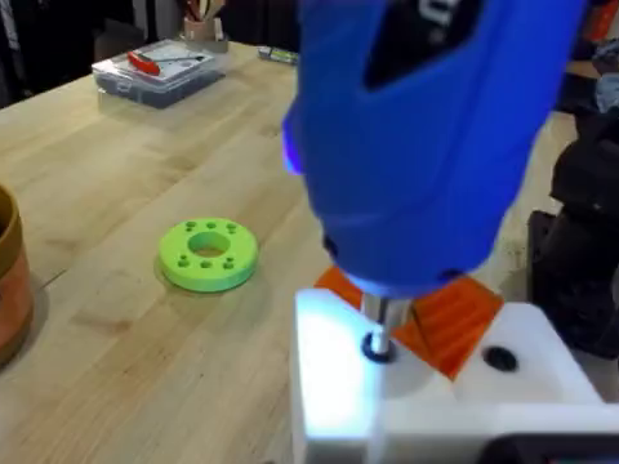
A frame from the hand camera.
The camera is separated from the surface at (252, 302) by 0.395 metres.
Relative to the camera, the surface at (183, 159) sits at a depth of 0.579 metres.
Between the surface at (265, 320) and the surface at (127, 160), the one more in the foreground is the surface at (265, 320).
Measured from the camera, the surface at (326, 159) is 0.082 metres away.
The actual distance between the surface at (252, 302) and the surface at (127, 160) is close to 0.281 metres.
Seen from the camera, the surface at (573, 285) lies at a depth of 0.432 metres.
